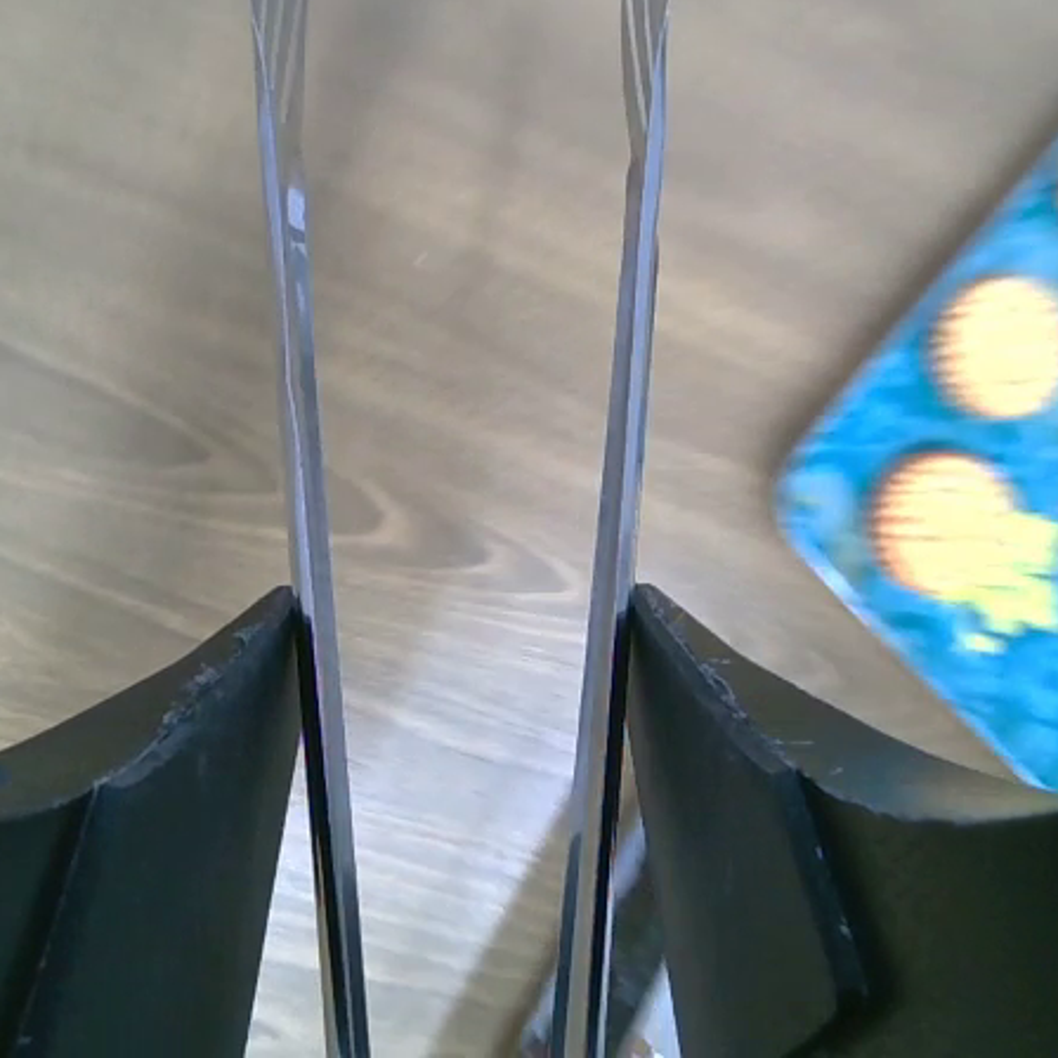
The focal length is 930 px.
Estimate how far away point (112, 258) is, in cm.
27.2
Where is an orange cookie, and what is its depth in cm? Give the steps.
Location: (1002, 338)
Opposite edges: (1003, 277), (1003, 419)
Size in the image = 419 − 277 = 142 px
Physical size ≈ 4.7 cm
Distance = focal length × physical size ÷ size in the image = 930 × 4.7 ÷ 142 = 30.8 cm
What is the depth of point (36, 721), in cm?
27.6
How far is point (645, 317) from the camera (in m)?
0.300
